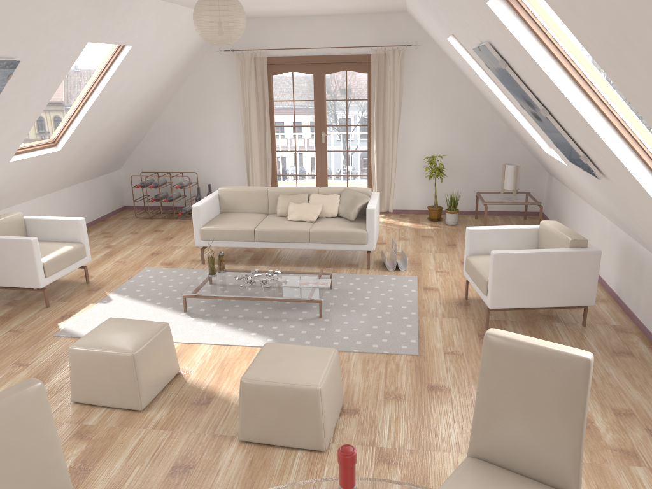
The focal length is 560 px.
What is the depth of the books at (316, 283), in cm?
482.8
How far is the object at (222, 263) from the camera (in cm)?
512.5
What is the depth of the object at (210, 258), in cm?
500.2
